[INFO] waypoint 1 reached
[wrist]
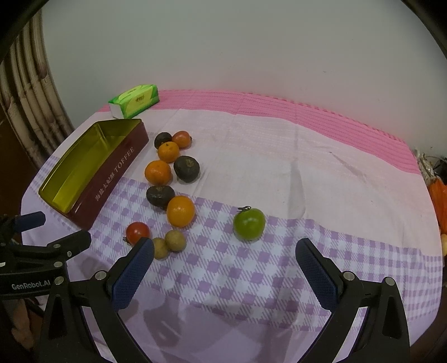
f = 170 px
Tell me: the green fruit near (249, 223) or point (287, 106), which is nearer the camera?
The green fruit near (249, 223)
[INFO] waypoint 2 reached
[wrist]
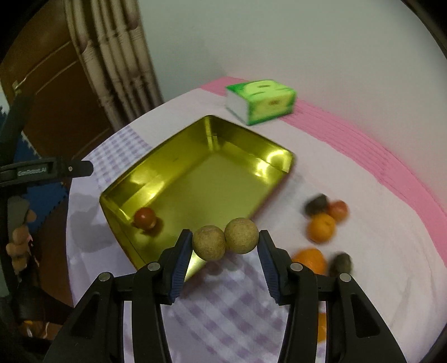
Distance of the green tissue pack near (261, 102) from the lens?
Approx. 11.8 inches
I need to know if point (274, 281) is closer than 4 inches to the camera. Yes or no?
Yes
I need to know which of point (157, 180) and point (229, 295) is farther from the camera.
Point (157, 180)
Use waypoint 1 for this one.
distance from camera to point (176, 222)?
Approx. 7.6 inches
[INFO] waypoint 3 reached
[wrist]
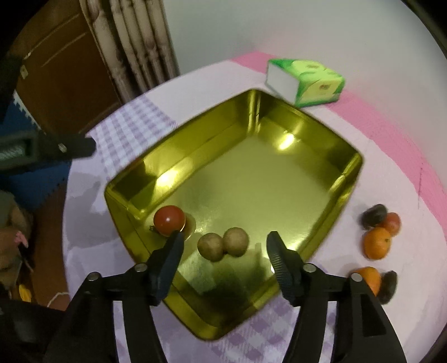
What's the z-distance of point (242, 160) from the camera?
Approx. 8.1 inches
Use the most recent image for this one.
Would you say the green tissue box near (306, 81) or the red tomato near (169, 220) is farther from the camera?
The green tissue box
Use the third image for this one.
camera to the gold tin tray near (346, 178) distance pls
Approx. 7.0 inches
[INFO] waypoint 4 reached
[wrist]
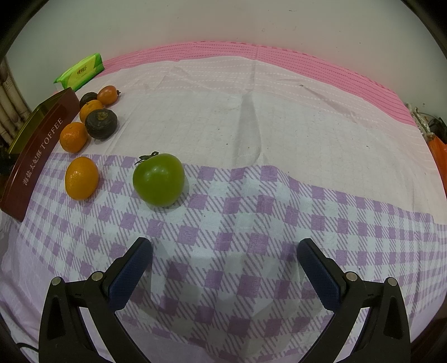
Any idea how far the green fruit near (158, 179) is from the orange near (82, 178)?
Approx. 3.1 inches
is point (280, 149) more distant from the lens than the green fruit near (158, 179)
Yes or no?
Yes
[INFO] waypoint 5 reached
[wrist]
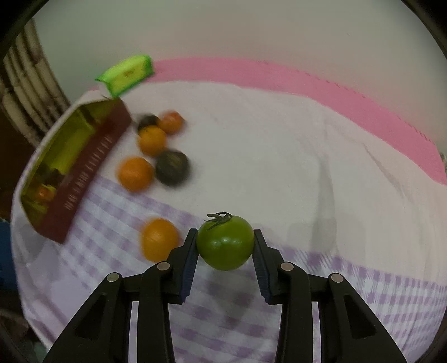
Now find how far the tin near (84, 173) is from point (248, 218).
Approx. 8.4 inches
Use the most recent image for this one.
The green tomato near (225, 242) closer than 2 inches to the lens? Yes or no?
No
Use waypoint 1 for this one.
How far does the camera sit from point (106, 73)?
Approx. 18.9 inches
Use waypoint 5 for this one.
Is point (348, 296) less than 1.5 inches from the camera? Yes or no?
No
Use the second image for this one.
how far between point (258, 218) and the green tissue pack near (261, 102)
Approx. 8.9 inches
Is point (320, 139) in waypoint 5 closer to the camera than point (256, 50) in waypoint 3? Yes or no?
Yes
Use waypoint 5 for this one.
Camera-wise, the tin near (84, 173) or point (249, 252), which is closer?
Point (249, 252)
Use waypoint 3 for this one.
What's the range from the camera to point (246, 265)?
Approx. 6.0 inches
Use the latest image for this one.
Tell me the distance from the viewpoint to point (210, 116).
Approx. 9.1 inches
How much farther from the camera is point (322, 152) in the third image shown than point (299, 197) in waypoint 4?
2.8 inches
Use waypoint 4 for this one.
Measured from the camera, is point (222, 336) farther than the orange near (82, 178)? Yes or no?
No
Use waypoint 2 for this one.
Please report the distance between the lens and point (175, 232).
Approx. 8.5 inches
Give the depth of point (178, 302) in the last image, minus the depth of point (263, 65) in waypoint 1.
-12.3 inches
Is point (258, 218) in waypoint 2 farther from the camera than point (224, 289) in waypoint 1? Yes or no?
Yes
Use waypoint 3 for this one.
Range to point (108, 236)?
Approx. 6.7 inches
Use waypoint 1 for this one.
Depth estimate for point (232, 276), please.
Approx. 6.9 inches
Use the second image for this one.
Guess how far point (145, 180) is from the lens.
Approx. 9.9 inches
